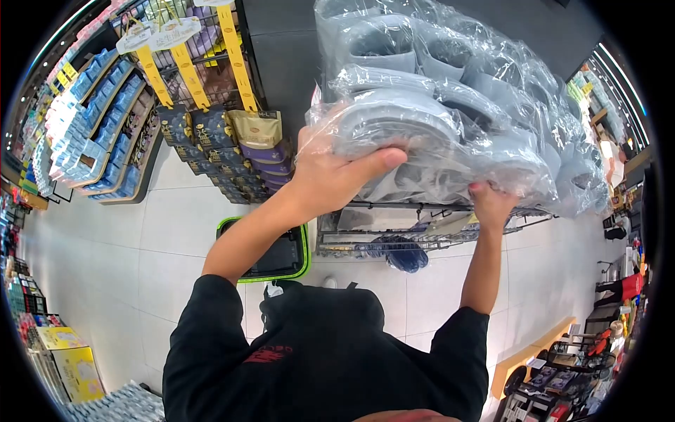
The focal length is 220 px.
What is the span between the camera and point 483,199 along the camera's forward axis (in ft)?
0.684

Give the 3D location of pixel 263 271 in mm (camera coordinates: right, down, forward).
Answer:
(-469, 394, 1472)

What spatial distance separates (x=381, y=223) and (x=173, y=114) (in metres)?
0.821

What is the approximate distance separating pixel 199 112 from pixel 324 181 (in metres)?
0.714

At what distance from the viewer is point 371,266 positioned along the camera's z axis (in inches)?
64.29

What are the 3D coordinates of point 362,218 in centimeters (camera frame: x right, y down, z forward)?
(10.0, 0.6, 63.2)

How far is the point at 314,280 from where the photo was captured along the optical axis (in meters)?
1.516

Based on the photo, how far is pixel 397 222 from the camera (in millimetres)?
620

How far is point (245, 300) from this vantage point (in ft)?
4.830

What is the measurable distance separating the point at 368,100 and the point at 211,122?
746mm

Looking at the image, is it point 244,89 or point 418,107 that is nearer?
point 418,107

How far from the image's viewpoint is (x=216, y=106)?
24.08 inches

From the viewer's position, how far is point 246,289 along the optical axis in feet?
4.812

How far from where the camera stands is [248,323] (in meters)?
1.435

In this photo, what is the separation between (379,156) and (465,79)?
0.272 metres

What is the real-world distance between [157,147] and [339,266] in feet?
7.469

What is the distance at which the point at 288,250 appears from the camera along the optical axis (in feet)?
4.812

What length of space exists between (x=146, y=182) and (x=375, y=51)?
2424mm

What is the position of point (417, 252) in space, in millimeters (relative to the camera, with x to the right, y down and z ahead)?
(559, 230, 1277)
